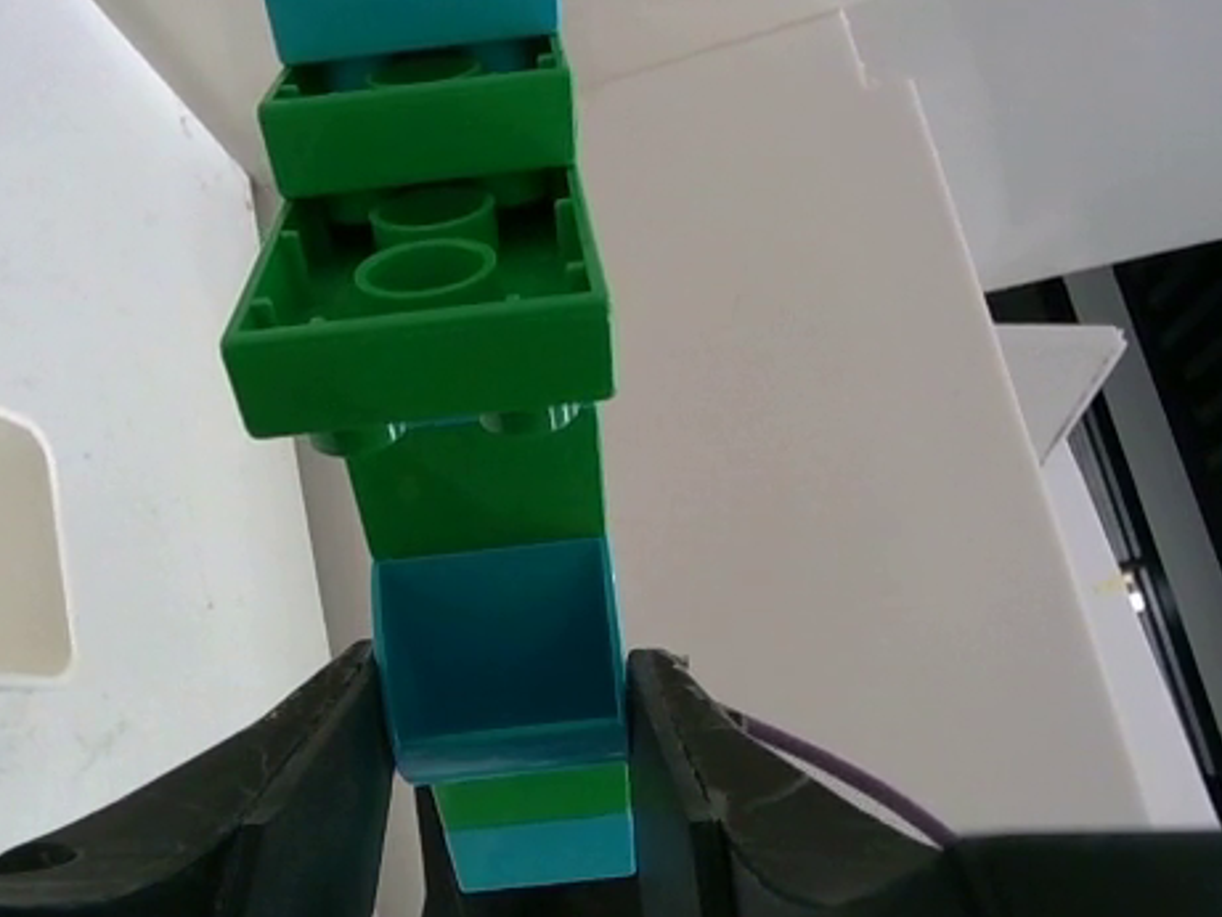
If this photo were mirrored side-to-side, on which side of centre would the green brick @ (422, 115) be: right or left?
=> right
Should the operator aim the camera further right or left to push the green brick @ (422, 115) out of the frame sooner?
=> right
